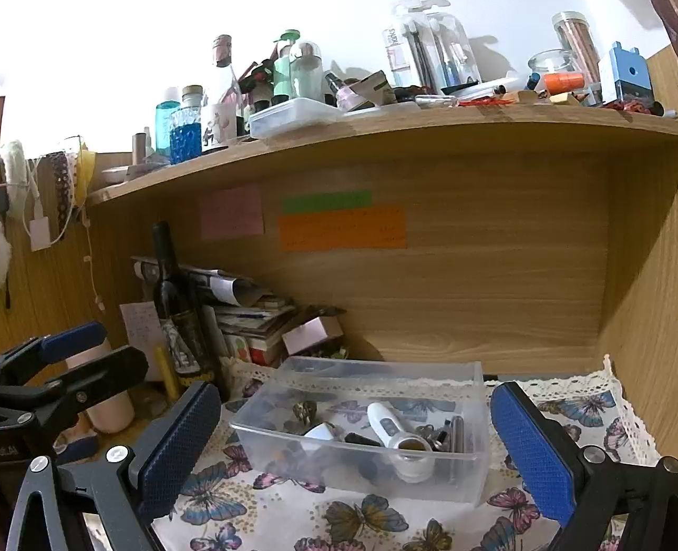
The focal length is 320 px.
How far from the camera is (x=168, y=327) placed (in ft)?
1.346

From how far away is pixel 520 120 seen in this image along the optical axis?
19.8 cm

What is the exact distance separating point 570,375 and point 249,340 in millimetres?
488

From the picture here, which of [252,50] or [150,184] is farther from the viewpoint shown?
[252,50]

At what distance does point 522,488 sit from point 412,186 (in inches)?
16.01

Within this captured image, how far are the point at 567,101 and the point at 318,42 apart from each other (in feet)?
1.395

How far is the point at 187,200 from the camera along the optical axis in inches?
23.12

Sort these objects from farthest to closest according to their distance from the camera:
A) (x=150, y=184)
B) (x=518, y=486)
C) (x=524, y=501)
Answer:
(x=150, y=184) > (x=518, y=486) > (x=524, y=501)

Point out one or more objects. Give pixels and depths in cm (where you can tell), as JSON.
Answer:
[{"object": "clear plastic box", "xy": [473, 382]}, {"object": "dark wine bottle", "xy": [175, 310], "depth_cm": 41.2}, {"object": "butterfly-print cloth", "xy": [352, 540], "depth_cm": 21.6}]

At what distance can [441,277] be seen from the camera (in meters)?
0.465

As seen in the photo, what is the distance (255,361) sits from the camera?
484 millimetres

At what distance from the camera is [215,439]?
36.9 cm

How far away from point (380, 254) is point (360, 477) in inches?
12.56

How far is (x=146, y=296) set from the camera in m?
0.529

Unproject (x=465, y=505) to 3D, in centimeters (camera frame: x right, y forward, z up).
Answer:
(11.8, 23.3, -21.6)

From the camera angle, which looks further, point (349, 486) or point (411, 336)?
point (411, 336)

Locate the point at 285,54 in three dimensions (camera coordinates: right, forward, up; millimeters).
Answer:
(-81, 386, 319)

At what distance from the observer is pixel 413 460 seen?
237 millimetres
